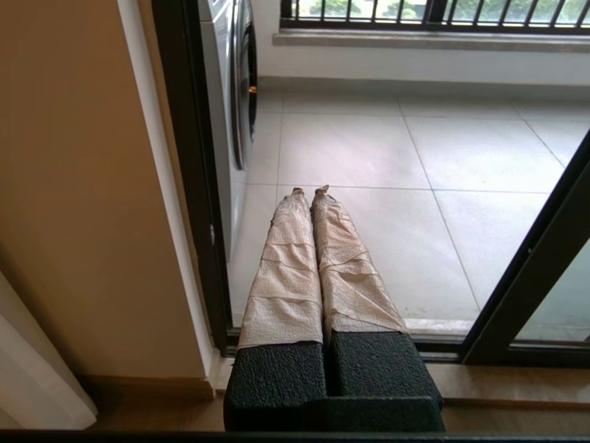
Estimate the camera's range to point (318,85). Answer in m. Round it. Answer: Approx. 2.5 m.
What's the camera's distance to point (327,51), in m? Round it. Answer: Approx. 2.4 m.
Of the two, point (210,332) and point (373,103), which is closest to the camera? Answer: Point (210,332).
For this image, determine the depth of point (504,23). Answer in m. Round it. Answer: Approx. 2.4 m.
